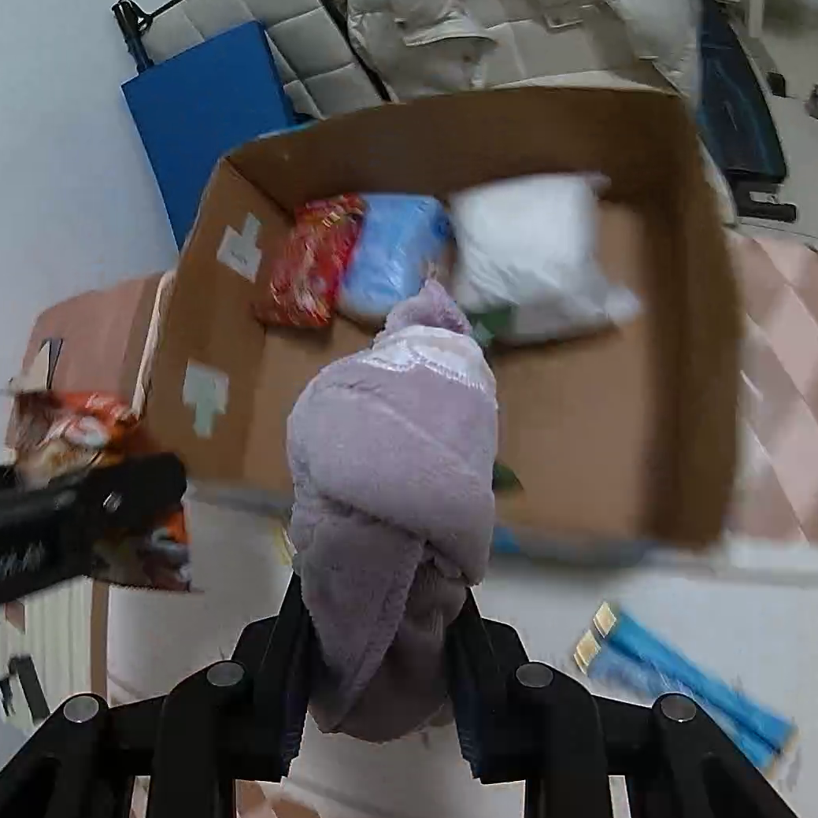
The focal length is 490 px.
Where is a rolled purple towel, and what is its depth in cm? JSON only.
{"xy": [394, 474], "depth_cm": 8.4}
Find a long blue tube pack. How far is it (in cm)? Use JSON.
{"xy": [681, 679], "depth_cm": 22.6}
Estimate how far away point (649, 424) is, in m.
0.259
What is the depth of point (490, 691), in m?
0.074
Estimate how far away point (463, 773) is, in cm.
27.3
